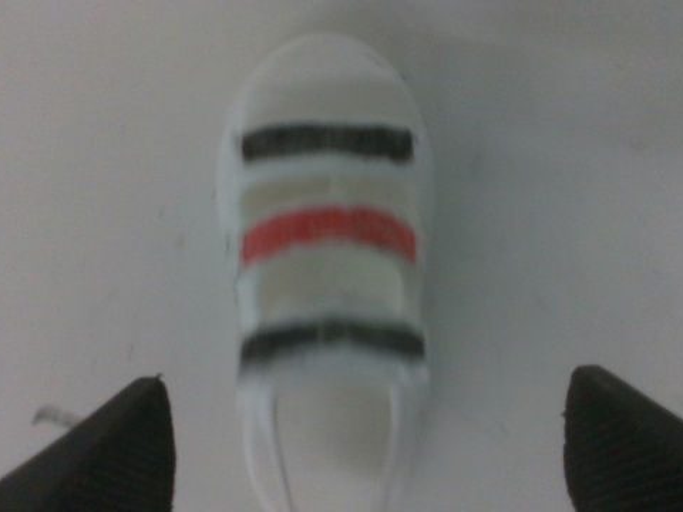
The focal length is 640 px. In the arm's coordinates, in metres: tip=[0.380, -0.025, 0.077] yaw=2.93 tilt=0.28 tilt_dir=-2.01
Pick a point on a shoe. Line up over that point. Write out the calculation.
Shoe: at (325, 256)
Going straight down, the gripper lands at: (362, 370)
Offset right in the picture ≈ -0.008 m
Offset up in the picture ≈ 0.026 m
Picture right, in the arm's axes = (cos(yaw), sin(yaw)) = (cos(2.93), sin(2.93)) = (-0.978, 0.210)
Picture up, in the arm's axes = (-sin(yaw), cos(yaw)) = (-0.210, -0.978)
Move = offset right * picture right + offset up * picture up = -0.008 * (-0.978, 0.210) + 0.026 * (-0.210, -0.978) = (0.002, -0.027) m
Goal = tip + move = (0.380, -0.025) + (0.002, -0.027) = (0.382, -0.052) m
Length of the move = sqrt(0.002^2 + (-0.027)^2) = 0.027 m
Already lined up (within 0.02 m)? 0.027 >= 0.02, so no
